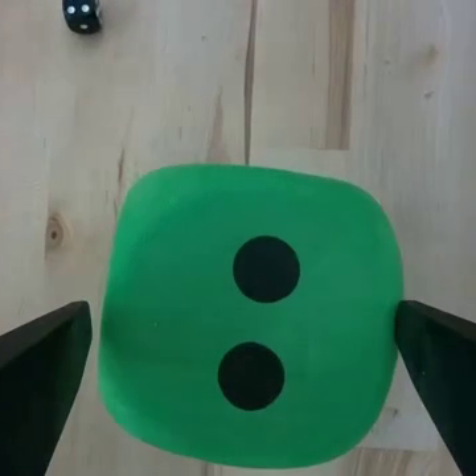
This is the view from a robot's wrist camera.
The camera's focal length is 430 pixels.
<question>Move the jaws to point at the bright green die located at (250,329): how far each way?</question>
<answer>1 millimetre right, then 2 millimetres down</answer>
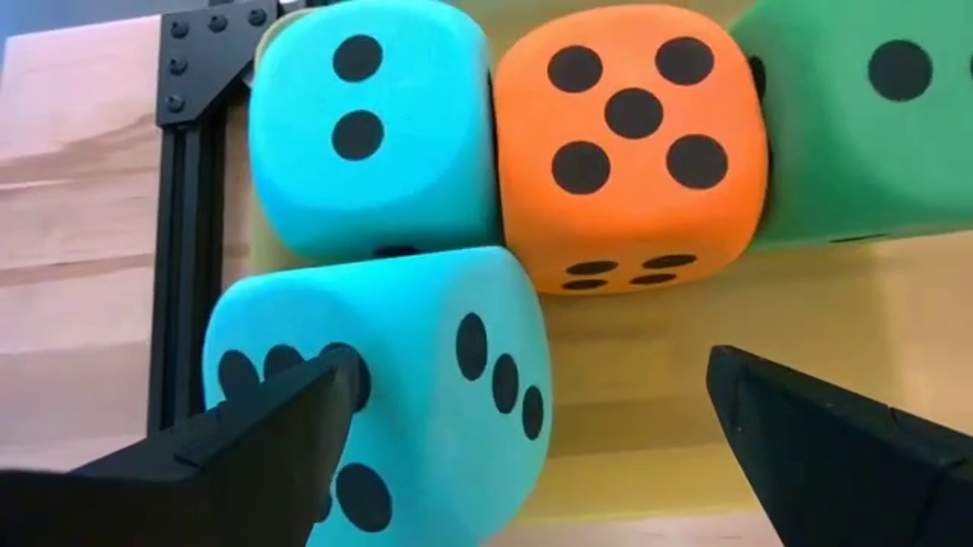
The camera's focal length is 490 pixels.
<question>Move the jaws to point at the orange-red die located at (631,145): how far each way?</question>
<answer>30 millimetres right, then 43 millimetres up</answer>
